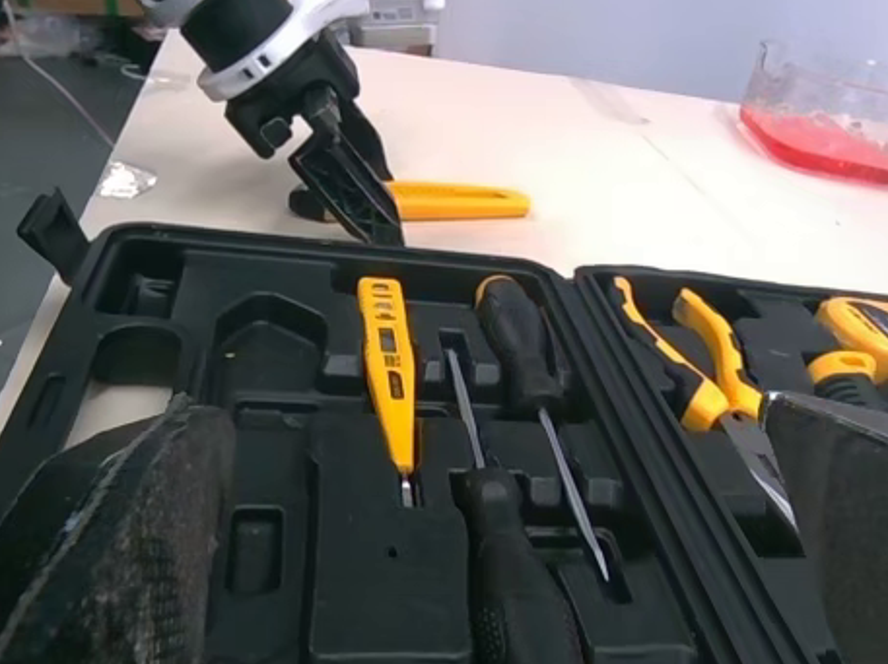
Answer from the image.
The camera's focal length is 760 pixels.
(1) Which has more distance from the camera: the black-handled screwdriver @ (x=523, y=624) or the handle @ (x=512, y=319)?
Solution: the handle
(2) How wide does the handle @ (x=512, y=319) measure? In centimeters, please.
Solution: 2.2 centimeters
